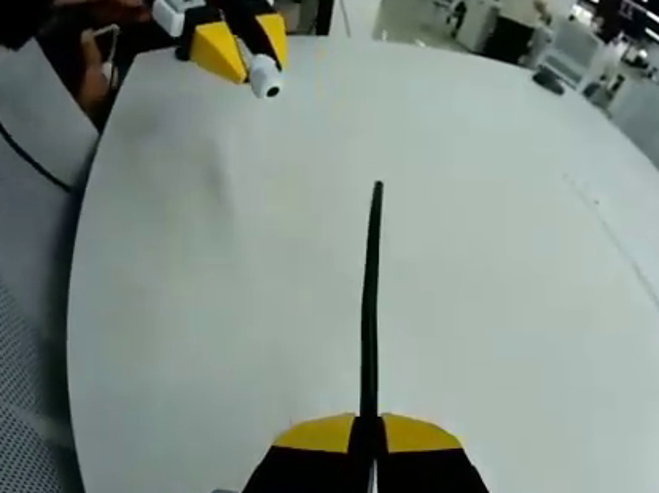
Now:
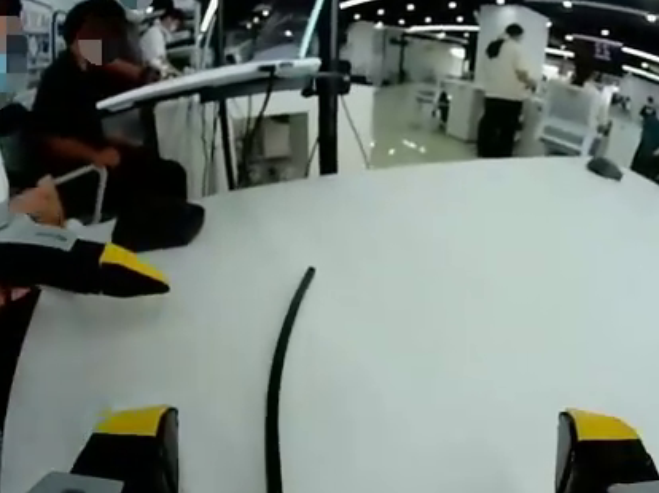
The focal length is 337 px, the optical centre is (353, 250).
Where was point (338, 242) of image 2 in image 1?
[309, 66]
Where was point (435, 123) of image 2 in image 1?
[448, 29]
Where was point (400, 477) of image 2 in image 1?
[305, 136]
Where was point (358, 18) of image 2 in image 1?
out of view
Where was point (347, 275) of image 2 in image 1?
[309, 78]
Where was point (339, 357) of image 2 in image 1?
[294, 101]
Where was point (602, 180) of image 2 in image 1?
[544, 91]
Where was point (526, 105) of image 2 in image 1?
[536, 34]
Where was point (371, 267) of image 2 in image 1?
[323, 77]
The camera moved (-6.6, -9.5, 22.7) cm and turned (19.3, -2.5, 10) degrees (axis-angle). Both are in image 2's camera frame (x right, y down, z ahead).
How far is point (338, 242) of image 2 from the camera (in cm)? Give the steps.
Match in image 1: (309, 66)
Lens distortion: too large to triangulate
Depth by eye ≈ 29.7 cm
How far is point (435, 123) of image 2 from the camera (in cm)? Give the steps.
Match in image 1: (448, 29)
Lens distortion: too large to triangulate
Depth by eye ≈ 398.8 cm
